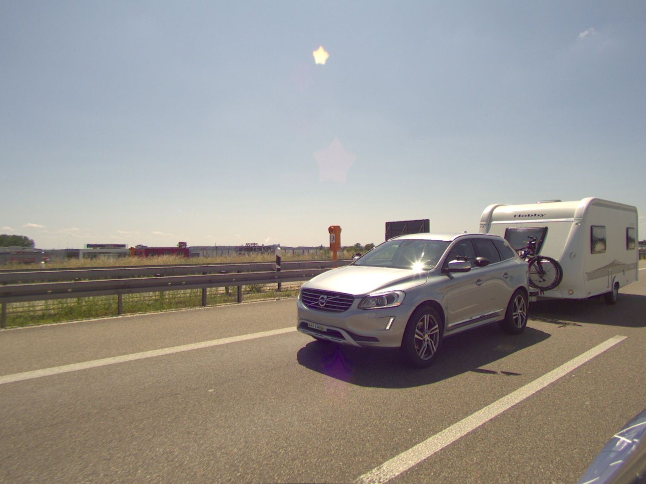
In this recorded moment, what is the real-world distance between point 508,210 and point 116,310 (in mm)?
9575

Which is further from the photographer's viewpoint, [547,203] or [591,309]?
[547,203]

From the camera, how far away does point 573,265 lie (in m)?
8.47

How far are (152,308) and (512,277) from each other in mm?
7449

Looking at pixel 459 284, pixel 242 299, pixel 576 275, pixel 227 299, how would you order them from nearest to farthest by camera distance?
pixel 459 284 → pixel 576 275 → pixel 242 299 → pixel 227 299

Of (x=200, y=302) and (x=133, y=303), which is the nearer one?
(x=133, y=303)

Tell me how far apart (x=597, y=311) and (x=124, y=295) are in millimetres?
10559

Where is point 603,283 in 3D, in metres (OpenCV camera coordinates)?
(6.31, 0.91, 9.34)

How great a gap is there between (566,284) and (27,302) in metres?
11.0

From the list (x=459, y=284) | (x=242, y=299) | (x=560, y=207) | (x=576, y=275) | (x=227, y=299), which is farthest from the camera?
(x=227, y=299)

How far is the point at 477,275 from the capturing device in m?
5.74

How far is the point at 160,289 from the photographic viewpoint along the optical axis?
28.9 feet

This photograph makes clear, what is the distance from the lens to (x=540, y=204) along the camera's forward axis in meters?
9.68

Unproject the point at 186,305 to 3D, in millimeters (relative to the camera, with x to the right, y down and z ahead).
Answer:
(-3445, 1524, 9941)

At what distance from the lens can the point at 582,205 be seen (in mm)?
8876

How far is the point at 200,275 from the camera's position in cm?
944

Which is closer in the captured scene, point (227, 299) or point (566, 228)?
point (566, 228)

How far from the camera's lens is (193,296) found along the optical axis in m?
10.4

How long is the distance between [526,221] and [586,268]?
1638 millimetres

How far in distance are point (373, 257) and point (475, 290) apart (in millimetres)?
1798

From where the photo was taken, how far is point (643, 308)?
363 inches

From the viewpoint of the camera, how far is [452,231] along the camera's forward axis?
6.78 meters

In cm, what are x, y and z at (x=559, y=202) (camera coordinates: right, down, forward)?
(543, -88, 946)
